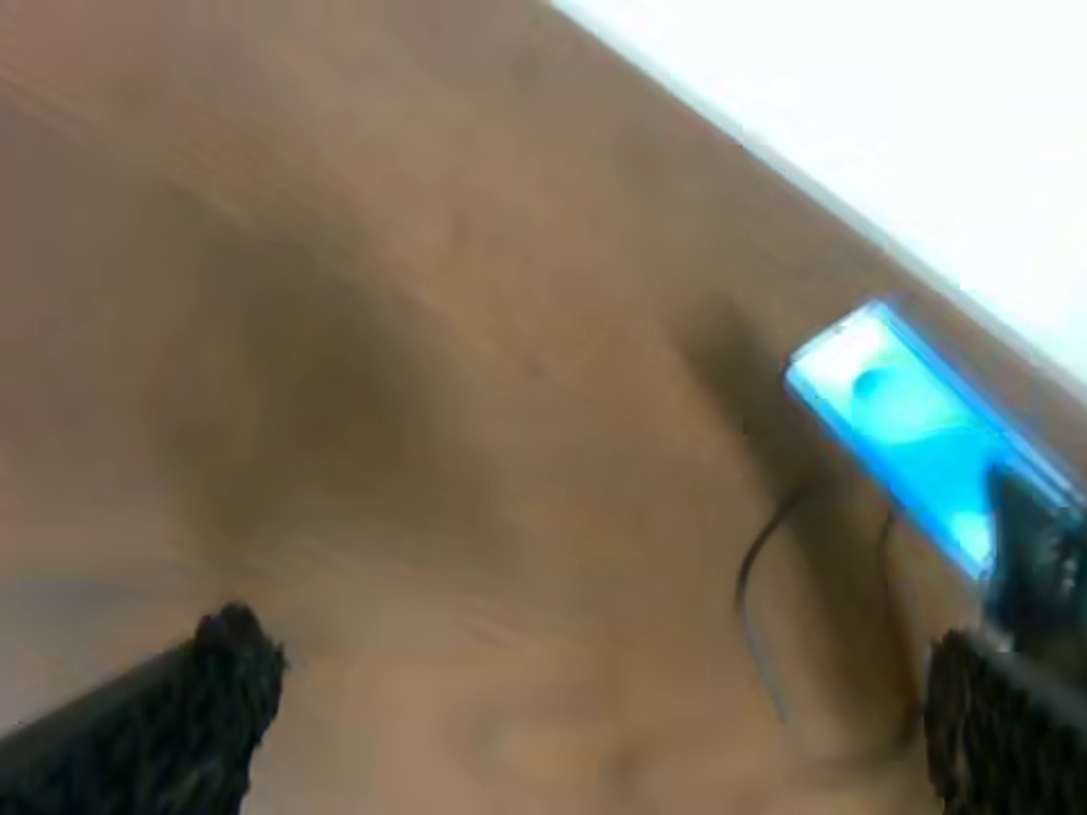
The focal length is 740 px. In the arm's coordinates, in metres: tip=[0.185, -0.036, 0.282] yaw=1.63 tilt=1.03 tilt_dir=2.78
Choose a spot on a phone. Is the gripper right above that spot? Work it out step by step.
Phone: pixel (872, 376)
Spot straight below the gripper: (213, 722)
Gap right in the picture ≈ 0.256 m
Gap up in the picture ≈ 0.173 m
Picture right, in the arm's axes = (cos(yaw), sin(yaw)) = (cos(1.63), sin(1.63)) = (-0.059, 0.998)
Picture up, in the arm's axes = (-sin(yaw), cos(yaw)) = (-0.998, -0.059)
Move = gap right * picture right + gap up * picture up = 0.256 * (-0.059, 0.998) + 0.173 * (-0.998, -0.059) = (-0.188, 0.245) m
Target = tip + move = (0.185, -0.036) + (-0.188, 0.245) = (-0.003, 0.209) m
Length of the move = sqrt((-0.188)^2 + 0.245^2) = 0.309 m
Lined up (within 0.02 m)? 0.309 >= 0.02, so no
